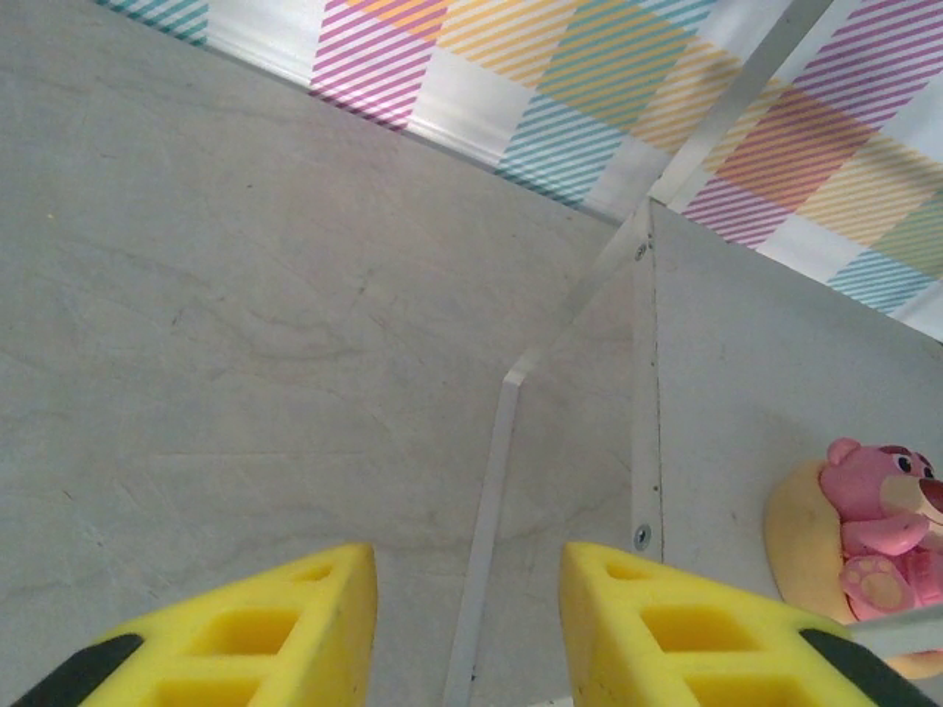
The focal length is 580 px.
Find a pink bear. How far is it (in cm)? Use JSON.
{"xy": [881, 489], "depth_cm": 15.5}
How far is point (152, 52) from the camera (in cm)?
44.2
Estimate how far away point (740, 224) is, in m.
0.540
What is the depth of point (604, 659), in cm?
6.6
